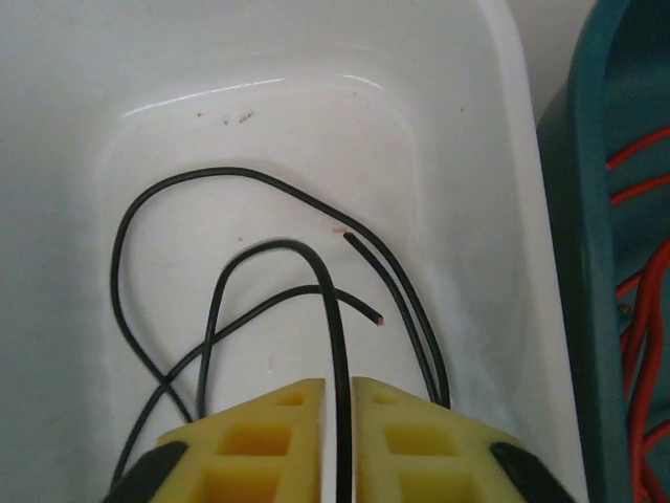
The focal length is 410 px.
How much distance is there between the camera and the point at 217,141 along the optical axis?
16.0 centimetres

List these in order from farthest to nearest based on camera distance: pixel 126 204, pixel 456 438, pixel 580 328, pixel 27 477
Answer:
pixel 126 204 > pixel 27 477 > pixel 580 328 > pixel 456 438

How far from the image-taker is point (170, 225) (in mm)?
162

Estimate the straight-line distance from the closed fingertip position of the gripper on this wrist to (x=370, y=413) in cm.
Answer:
2.2

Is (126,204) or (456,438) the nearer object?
(456,438)

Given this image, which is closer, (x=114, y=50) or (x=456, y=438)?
(x=456, y=438)

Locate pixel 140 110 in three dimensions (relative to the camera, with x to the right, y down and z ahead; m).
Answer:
(-0.073, -0.054, 0.156)

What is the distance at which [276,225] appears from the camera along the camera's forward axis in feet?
0.517

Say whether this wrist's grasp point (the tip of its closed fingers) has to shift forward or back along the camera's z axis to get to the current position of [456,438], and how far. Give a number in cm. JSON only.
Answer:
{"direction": "back", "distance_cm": 2.8}

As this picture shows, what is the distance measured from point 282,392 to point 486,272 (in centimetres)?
6.7

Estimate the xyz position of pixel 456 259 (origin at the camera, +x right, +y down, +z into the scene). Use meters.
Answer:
(0.042, 0.003, 0.138)

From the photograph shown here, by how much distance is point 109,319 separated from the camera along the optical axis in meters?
0.161

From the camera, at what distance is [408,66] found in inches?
5.22

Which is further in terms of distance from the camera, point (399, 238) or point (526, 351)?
point (399, 238)

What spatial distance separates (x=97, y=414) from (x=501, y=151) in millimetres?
168

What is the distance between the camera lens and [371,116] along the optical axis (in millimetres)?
152

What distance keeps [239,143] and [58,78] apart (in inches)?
2.40

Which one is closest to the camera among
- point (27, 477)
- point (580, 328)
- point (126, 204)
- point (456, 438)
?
point (456, 438)

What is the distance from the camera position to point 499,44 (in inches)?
3.57

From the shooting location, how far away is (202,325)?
6.28 inches

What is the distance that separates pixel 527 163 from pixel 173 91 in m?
0.128

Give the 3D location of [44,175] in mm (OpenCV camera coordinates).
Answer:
(-103, -27, 145)

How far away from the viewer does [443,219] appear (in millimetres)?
143

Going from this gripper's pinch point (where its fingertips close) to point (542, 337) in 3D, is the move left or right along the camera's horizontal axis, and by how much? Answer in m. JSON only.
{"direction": "right", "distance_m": 0.043}

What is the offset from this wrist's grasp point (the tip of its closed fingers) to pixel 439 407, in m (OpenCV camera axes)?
(0.018, -0.005, -0.018)

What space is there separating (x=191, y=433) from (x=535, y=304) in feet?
0.238

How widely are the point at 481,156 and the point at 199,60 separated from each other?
0.333ft
